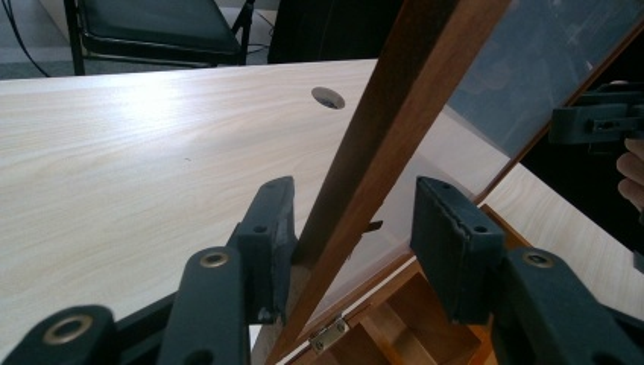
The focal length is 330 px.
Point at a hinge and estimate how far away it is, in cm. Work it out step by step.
Location: (331, 332)
Opposite edges: (313, 347), (345, 322)
Apparent size = sqrt((345 - 313)^2 + (347 - 322)^2) = 41 px
Physical size ≈ 2.2 cm
Distance = focal length * physical size / apparent size = 330 * 2.2 / 41 = 17.7 cm
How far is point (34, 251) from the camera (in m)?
0.196
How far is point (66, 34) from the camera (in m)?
1.259
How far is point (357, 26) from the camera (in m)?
1.351
